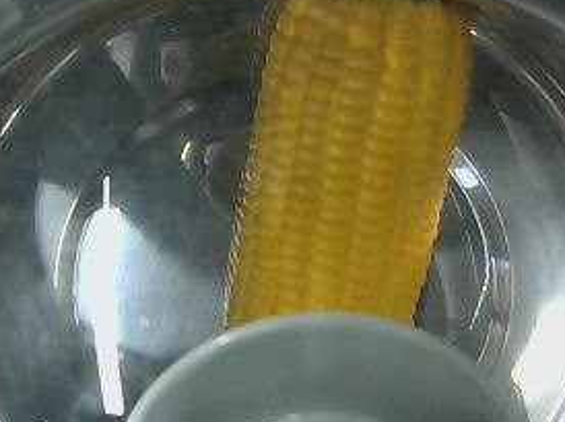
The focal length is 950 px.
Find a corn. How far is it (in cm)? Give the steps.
Location: (372, 60)
Endpoints: (252, 142), (444, 178)
Size in the image = sqrt((444 - 252)^2 + (178 - 142)^2) = 195 px
Actual size: about 4.7 cm
Depth = focal length * actual size / size in the image = 950 * 4.7 / 195 = 22.9 cm
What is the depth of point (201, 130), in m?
0.284
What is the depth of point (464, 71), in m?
0.219
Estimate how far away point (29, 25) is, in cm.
19.8
